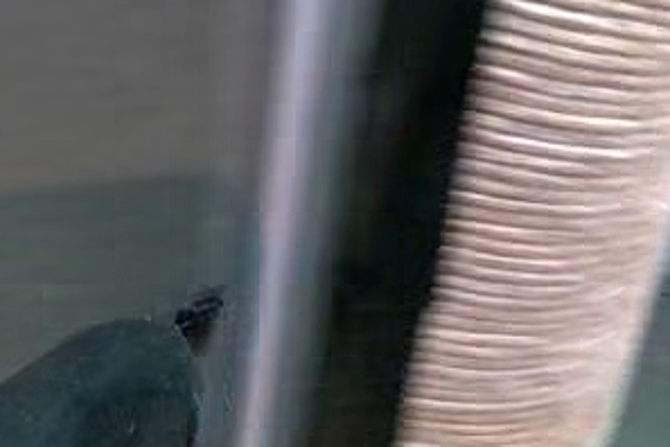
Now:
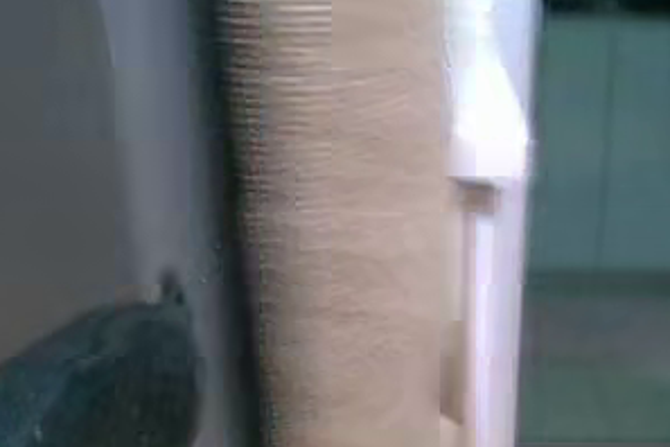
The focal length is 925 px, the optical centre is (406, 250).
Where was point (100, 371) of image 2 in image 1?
on the gripper
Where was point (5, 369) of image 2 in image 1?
on the gripper
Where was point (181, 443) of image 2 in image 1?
on the gripper
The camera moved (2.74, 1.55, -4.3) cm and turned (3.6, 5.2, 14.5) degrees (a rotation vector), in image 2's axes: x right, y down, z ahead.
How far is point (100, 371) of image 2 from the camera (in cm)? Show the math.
Match in image 1: it moves with the camera, so can't triangulate
Depth by eye ≈ 7.7 cm
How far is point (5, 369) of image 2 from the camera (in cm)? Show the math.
Match in image 1: it moves with the camera, so can't triangulate
Depth by eye ≈ 7.8 cm
